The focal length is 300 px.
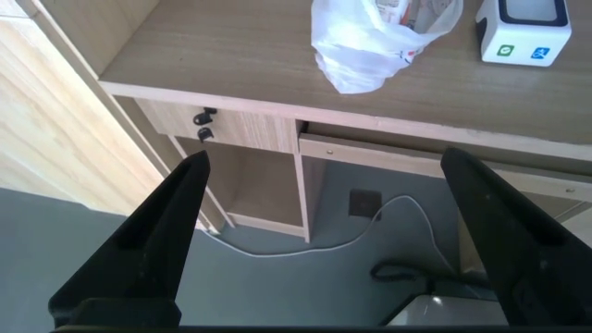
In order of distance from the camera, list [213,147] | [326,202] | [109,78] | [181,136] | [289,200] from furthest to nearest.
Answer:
[326,202], [289,200], [213,147], [181,136], [109,78]

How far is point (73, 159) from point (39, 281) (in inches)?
24.90

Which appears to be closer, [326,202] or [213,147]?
[213,147]

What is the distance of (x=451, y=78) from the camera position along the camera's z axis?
45.6cm

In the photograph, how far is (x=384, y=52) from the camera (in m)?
0.399

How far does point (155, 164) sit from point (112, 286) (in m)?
0.682

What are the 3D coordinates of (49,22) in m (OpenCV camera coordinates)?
(-0.342, -0.206, 0.410)

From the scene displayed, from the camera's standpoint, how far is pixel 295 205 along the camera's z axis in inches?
39.98

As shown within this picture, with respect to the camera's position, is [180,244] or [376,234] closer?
[180,244]

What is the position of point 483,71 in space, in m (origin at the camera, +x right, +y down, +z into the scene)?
(0.289, -0.155, 0.461)

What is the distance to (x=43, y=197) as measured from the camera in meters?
1.233

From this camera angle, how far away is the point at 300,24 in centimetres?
54.5

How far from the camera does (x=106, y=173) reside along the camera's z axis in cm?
78.0

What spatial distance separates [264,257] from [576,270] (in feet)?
3.419

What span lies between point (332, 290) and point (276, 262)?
21.4 centimetres

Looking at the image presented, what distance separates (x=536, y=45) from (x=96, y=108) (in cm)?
71.9

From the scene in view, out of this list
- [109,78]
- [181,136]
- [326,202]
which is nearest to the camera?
[109,78]

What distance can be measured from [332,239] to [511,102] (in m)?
0.757

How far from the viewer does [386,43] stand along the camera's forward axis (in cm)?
38.2

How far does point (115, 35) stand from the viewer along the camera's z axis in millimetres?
514

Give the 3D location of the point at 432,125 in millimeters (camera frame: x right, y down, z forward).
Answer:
(189, -64, 417)

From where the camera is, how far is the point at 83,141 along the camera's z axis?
0.649m

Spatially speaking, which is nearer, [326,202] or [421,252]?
[421,252]
